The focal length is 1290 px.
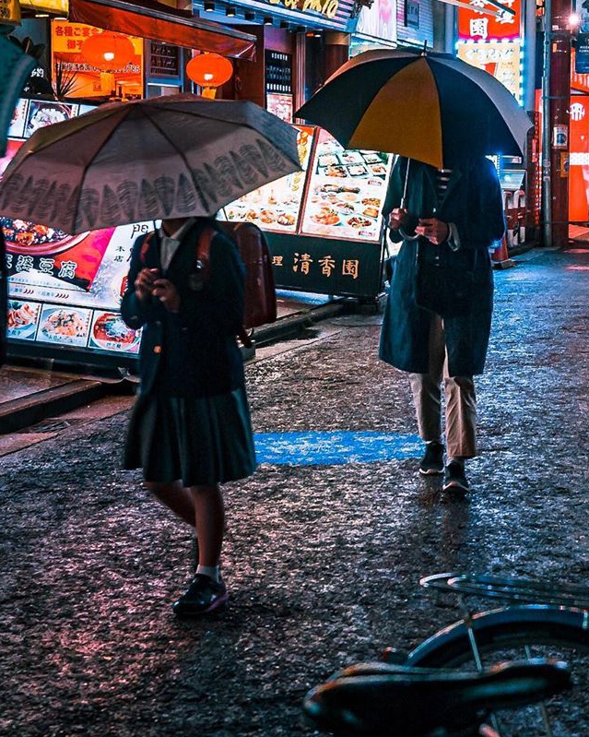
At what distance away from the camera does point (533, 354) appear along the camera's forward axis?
12.9 meters

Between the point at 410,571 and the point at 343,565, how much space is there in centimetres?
34

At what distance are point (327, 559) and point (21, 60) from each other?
3.59 m

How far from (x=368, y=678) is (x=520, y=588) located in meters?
0.58

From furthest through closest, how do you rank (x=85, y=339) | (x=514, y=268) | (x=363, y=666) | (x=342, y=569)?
(x=514, y=268)
(x=85, y=339)
(x=342, y=569)
(x=363, y=666)

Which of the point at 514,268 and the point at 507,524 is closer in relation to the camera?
the point at 507,524

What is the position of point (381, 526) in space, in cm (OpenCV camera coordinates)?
(47, 85, 704)

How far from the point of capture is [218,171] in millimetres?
5457

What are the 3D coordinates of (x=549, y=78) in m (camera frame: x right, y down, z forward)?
(5.45, -6.17, 27.13)

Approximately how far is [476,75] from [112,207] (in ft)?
8.66

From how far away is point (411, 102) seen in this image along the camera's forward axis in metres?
6.92

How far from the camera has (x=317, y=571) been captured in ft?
20.6

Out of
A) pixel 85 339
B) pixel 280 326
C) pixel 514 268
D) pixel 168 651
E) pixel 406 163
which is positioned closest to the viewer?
pixel 168 651

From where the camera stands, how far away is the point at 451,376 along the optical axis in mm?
7475

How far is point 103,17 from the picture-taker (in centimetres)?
1316

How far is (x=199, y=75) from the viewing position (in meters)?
16.3

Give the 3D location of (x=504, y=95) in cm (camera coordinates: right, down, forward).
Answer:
(119, -154, 720)

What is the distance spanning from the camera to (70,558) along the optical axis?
658 centimetres

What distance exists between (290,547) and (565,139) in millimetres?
22457

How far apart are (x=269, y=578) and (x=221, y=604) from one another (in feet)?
1.56

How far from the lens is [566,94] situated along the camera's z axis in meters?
27.1

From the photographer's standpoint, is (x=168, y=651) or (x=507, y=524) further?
(x=507, y=524)

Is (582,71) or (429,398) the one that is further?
(582,71)
